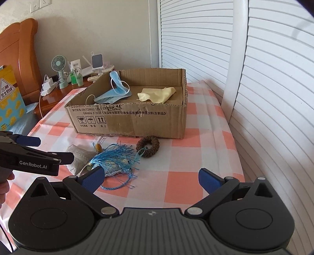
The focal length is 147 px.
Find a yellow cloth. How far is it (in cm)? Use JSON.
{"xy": [157, 94], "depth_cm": 39.8}
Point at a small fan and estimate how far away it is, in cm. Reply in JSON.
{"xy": [59, 65], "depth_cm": 68.0}
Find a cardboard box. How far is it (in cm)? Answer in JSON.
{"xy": [128, 123], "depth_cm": 27.7}
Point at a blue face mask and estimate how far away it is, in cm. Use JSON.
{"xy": [116, 92], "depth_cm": 37.2}
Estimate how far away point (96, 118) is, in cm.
28.0
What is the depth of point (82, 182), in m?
0.090
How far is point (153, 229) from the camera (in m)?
0.046
